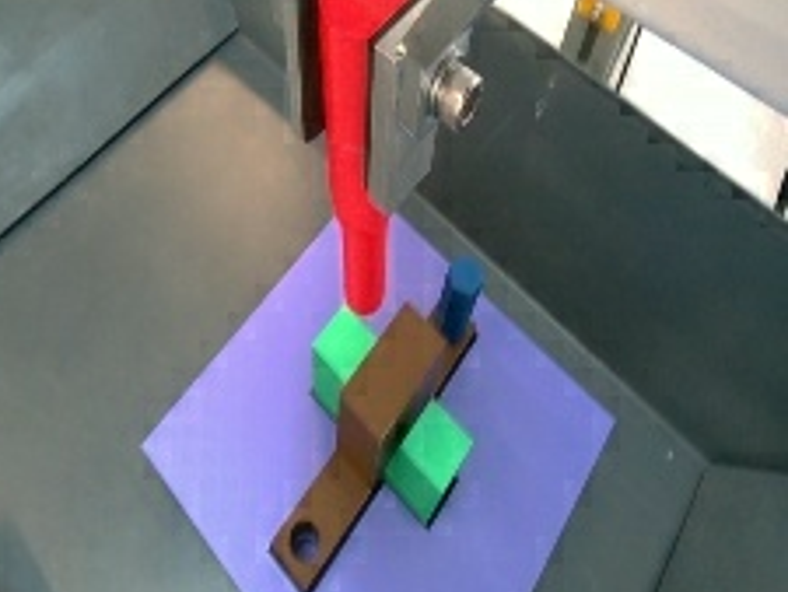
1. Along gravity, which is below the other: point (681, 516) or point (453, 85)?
point (681, 516)
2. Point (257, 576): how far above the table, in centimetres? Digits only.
5
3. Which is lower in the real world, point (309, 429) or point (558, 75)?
point (309, 429)
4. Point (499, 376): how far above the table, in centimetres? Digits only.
5
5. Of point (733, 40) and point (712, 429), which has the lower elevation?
point (712, 429)
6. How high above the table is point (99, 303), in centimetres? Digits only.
0
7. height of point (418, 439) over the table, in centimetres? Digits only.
11
